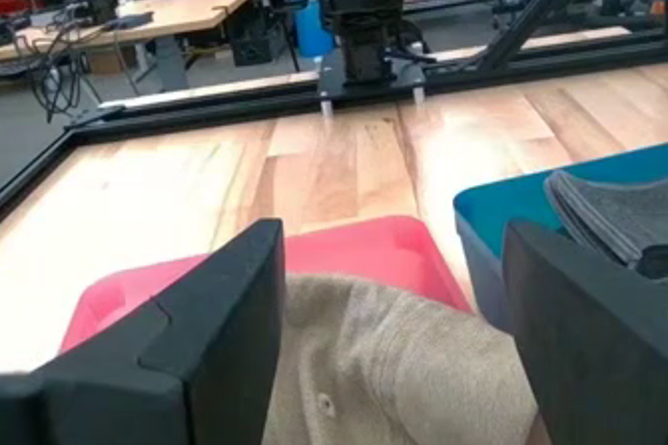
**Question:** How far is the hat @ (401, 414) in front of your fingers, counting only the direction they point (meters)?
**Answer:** 0.067 meters

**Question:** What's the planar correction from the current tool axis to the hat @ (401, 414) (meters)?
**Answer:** 0.010 meters to the right, 0.097 meters down

